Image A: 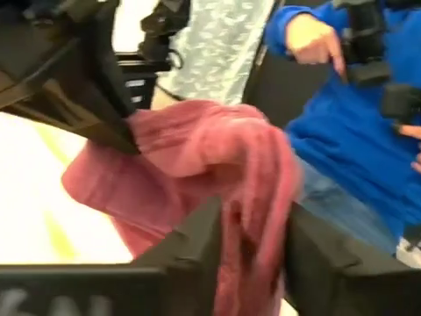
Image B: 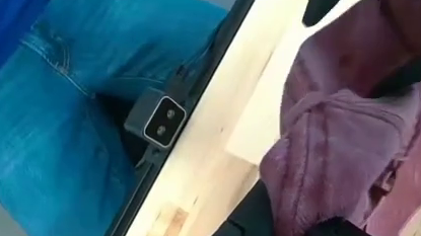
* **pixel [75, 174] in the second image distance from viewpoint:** 51.8 cm
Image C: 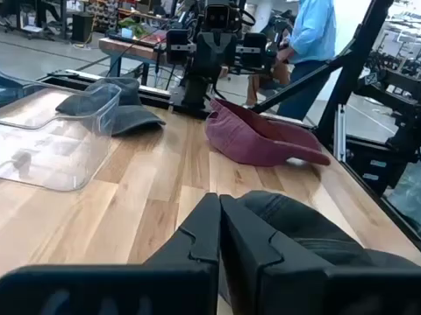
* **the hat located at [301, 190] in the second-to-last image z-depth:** 7.9 cm
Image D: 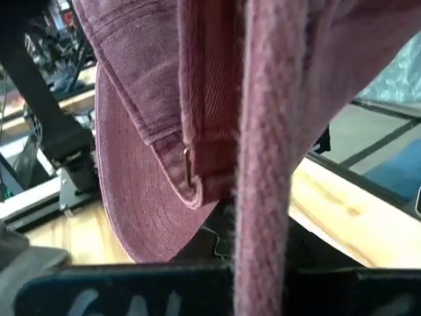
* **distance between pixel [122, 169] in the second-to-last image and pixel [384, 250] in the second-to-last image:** 40.4 cm
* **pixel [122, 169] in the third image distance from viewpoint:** 44.0 cm
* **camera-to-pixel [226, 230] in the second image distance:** 6.8 cm
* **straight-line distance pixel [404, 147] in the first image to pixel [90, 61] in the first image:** 63.9 cm
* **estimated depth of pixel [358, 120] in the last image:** 219.9 cm
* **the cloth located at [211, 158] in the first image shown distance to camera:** 11.1 cm
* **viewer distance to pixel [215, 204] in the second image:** 31.3 cm
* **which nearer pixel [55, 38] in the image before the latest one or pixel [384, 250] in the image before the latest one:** pixel [384, 250] in the image before the latest one
